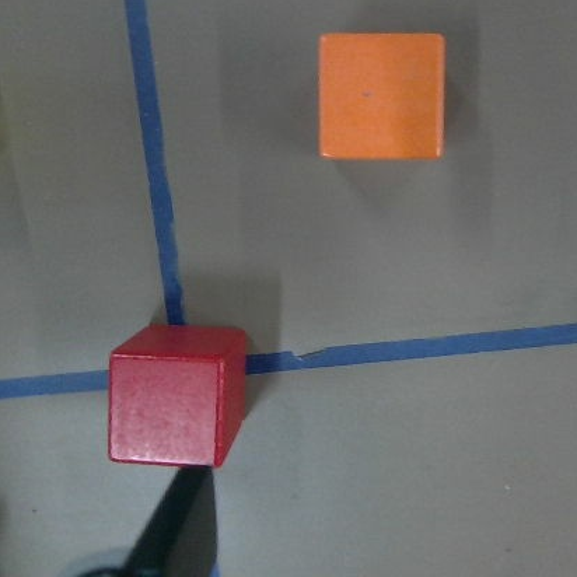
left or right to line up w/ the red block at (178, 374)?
Left
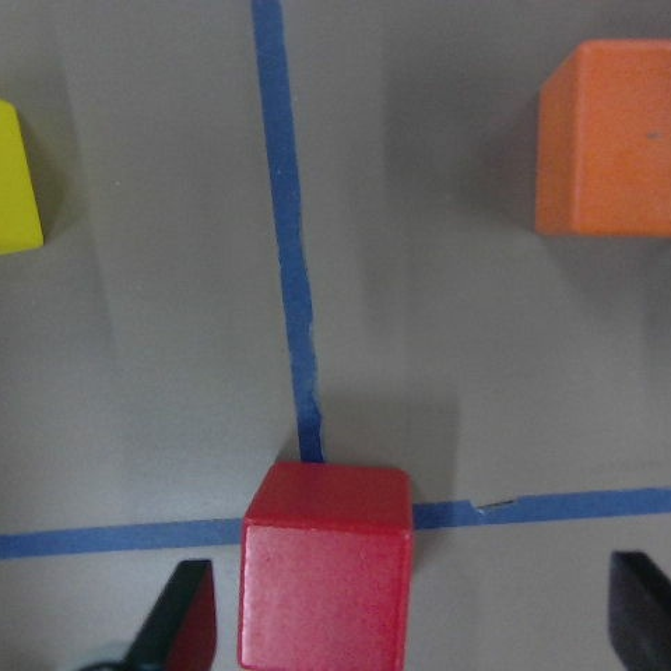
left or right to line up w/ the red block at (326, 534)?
Left
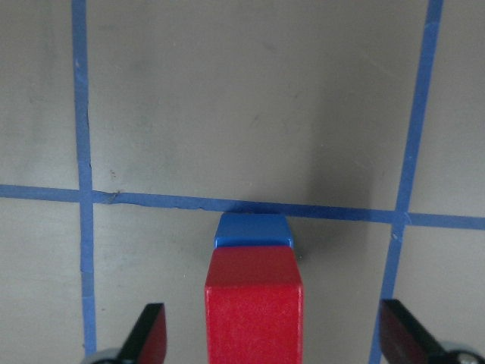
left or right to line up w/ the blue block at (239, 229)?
Left
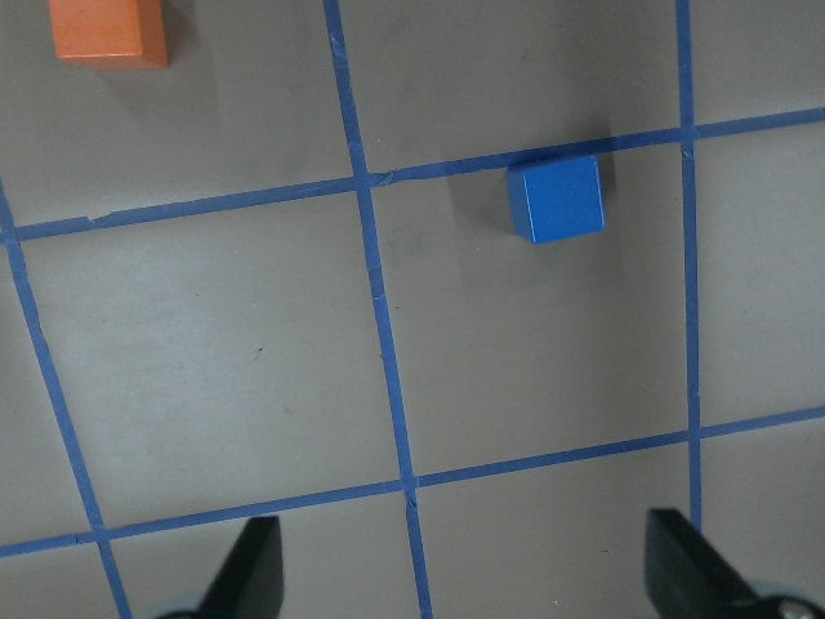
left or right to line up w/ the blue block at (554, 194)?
Right
